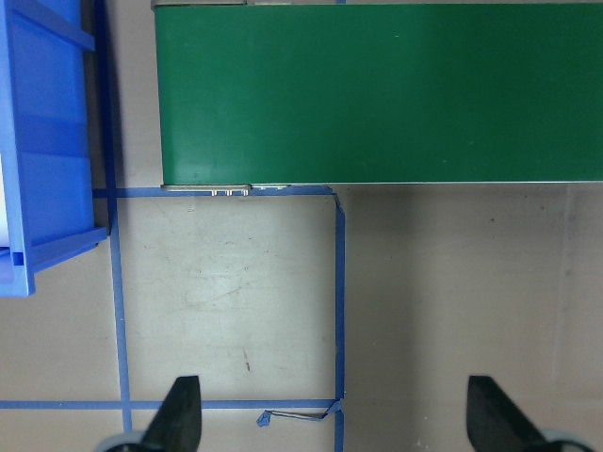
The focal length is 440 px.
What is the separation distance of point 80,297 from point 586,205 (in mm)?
551

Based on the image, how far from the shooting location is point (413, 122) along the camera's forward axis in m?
0.38

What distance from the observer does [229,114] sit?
38.3 centimetres

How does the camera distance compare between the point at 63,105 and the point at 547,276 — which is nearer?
the point at 63,105

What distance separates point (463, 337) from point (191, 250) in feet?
1.02

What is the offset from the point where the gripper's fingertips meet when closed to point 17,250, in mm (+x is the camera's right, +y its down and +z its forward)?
(-227, -40, 166)

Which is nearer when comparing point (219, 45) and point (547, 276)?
point (219, 45)

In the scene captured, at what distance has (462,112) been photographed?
1.253ft

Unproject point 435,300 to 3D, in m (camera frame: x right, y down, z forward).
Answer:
(0.143, 0.080, 0.476)

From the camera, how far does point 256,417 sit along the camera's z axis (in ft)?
1.62

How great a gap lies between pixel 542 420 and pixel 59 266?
22.17 inches

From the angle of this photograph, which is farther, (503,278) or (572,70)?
(503,278)

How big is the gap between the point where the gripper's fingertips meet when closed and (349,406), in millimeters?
364

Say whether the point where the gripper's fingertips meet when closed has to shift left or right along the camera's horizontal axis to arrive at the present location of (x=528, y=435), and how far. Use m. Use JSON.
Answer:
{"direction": "right", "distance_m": 0.044}

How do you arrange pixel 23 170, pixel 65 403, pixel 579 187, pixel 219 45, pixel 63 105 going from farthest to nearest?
pixel 65 403, pixel 579 187, pixel 63 105, pixel 219 45, pixel 23 170

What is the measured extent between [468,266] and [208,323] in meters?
0.29

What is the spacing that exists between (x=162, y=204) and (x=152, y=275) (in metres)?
0.08

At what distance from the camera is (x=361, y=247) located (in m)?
0.47

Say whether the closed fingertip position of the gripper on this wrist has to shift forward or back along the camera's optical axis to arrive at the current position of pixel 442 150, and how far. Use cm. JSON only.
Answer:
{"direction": "forward", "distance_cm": 22.5}

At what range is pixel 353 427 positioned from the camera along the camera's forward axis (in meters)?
0.50

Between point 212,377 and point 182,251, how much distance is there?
0.14 meters

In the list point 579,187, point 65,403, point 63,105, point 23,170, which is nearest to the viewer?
point 23,170

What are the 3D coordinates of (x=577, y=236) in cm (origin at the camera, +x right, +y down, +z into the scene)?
(29.1, 1.0, 46.5)

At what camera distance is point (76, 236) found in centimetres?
40.9

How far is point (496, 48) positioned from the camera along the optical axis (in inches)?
14.76

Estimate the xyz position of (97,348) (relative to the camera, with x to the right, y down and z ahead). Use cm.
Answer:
(-22.9, 13.4, 48.4)

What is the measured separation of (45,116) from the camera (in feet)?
1.22
